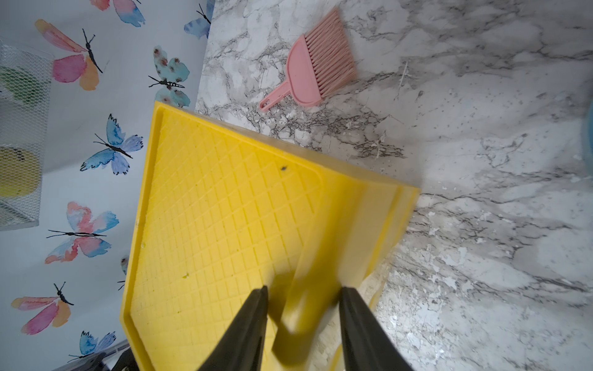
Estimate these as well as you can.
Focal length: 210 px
which one is more distant pixel [496, 337] or pixel [136, 87]
(a) pixel [496, 337]
(b) pixel [136, 87]
=> (b)
which one is more distant pixel [396, 19] or pixel [83, 243]
(a) pixel [396, 19]
(b) pixel [83, 243]
=> (b)
which one is more distant pixel [384, 63] or pixel [481, 114]
(a) pixel [481, 114]
(b) pixel [384, 63]
=> (b)
Pixel [343, 267] is how far from the camera?
(a) 3.5 inches
(b) 6.8 inches
=> (a)
Please give distance of pixel [136, 87] from pixel [496, 337].
(a) 71.8 inches
(b) 30.5 inches
(c) 46.8 inches
(d) 110.1 inches
=> (b)
Report the point-to-point distance between pixel [384, 63] and pixel [396, 19].
(a) 2.1 inches
(b) 0.5 inches
(c) 1.1 inches
=> (a)
